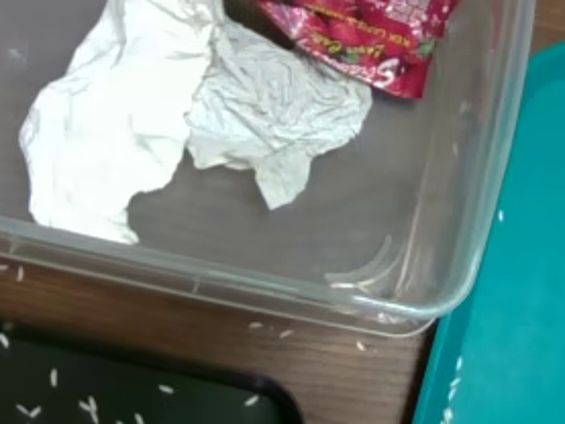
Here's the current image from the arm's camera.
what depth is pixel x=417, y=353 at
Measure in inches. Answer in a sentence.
Its depth is about 12.5 inches.
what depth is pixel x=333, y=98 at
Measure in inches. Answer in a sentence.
Its depth is about 12.8 inches.
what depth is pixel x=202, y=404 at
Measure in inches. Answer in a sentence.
Its depth is about 12.3 inches.
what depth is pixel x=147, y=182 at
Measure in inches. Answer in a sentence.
Its depth is about 12.5 inches.
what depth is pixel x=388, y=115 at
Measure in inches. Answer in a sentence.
Its depth is about 13.3 inches.
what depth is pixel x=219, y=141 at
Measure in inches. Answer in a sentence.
Its depth is about 12.5 inches.
